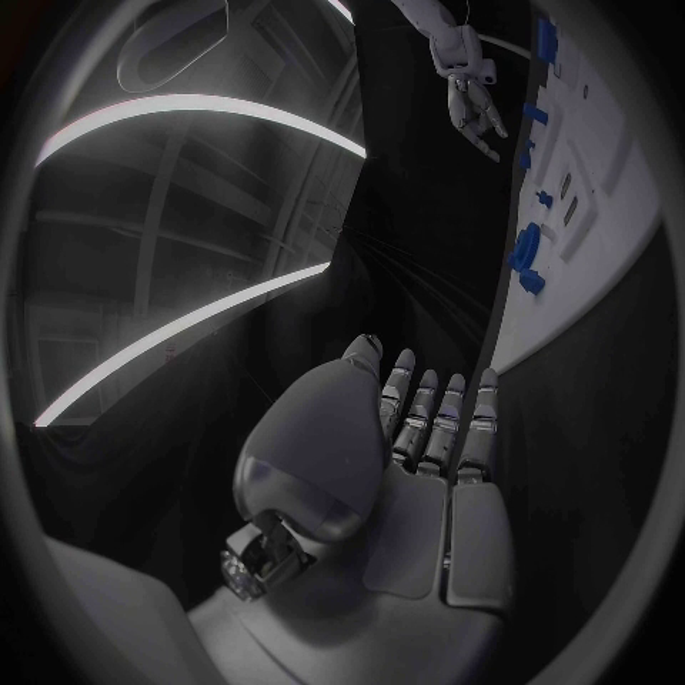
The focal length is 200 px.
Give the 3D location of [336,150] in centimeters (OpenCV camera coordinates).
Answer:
(-14.6, -225.2, 233.5)

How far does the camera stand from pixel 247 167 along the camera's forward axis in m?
1.651

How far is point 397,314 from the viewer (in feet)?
3.389

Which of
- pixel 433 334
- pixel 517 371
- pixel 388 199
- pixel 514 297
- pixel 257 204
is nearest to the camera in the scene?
pixel 517 371

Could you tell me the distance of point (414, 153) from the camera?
1068mm

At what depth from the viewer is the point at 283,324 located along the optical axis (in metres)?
1.062

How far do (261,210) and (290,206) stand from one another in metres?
0.419

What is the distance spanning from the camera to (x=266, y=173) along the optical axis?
1848 millimetres

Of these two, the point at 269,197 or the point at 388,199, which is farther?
the point at 269,197

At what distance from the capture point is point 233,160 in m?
1.493

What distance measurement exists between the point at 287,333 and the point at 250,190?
1703 mm

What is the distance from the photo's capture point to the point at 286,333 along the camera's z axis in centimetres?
104.7

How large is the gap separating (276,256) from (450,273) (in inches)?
85.31

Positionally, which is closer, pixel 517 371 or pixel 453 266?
pixel 517 371

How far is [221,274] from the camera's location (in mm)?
1957

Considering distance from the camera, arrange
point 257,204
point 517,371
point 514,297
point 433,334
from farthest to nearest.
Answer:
point 257,204 → point 433,334 → point 514,297 → point 517,371

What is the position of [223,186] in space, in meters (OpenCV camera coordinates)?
(-1.257, -1.292, 1.533)

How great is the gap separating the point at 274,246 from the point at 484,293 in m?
2.362

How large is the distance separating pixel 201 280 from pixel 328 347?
69.08 inches

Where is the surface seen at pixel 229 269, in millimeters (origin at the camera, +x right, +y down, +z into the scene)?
(-1369, -700, 2001)

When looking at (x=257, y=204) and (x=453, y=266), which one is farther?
(x=257, y=204)

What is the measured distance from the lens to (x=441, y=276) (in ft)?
3.471

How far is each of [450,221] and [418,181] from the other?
12.59 inches
